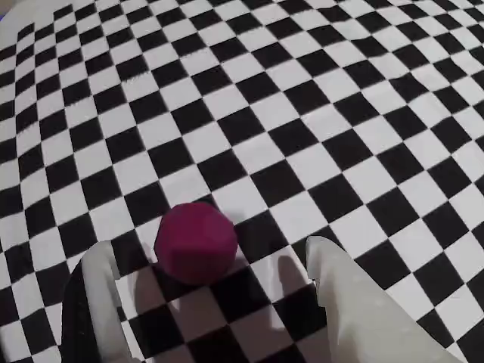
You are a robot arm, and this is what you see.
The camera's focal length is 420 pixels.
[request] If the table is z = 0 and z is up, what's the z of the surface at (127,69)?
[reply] Its height is 0 millimeters.
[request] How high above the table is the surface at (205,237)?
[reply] Its height is 28 millimeters.
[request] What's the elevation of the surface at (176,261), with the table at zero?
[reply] Its height is 24 millimeters.
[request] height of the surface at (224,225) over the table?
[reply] It's 25 millimeters up.
